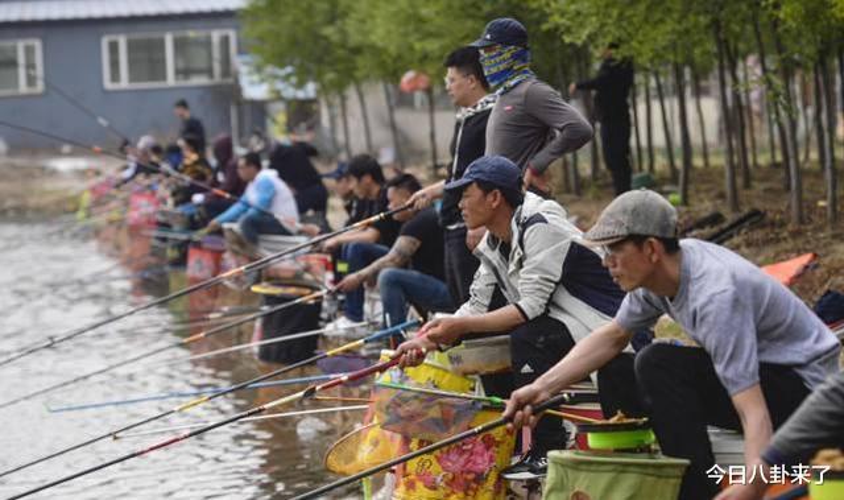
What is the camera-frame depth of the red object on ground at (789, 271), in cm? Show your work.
Opposite edges: (764, 270), (816, 255)
True size parallel to the image plane: about 32.4 cm
Size in the image = sqrt((816 - 764)^2 + (270 - 255)^2) = 54 px
Focal length: about 1730 px
Distance = focal length * true size / size in the image = 1730 * 32.4 / 54 = 1038.0 cm
